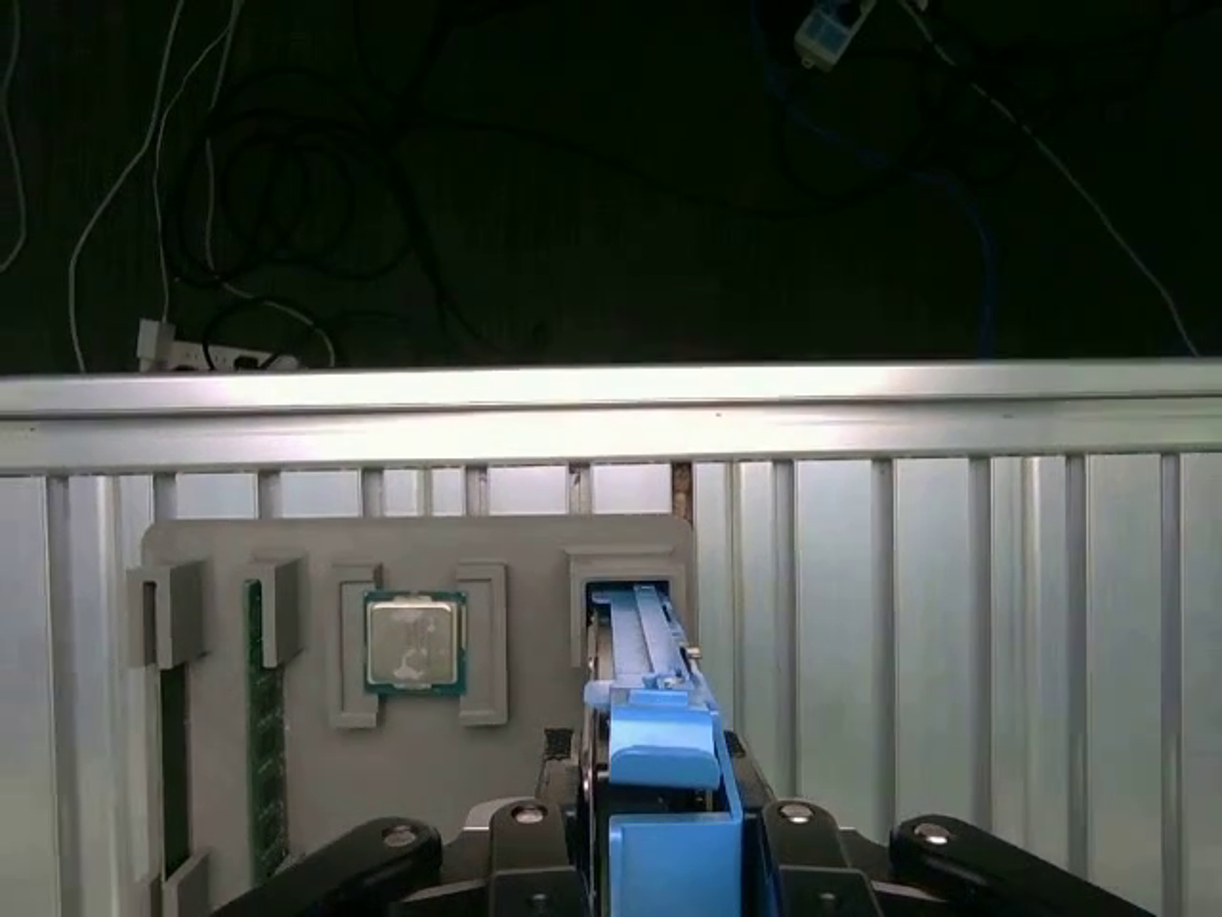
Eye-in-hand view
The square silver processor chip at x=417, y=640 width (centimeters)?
3.6 cm
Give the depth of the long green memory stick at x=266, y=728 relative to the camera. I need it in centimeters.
26.5 cm
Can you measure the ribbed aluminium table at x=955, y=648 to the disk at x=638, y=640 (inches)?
6.7 in
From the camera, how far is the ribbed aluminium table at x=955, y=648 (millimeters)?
299 mm
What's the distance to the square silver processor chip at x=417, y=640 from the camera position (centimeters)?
27.0 cm
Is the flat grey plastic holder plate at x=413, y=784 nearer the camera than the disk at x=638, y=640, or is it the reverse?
The disk
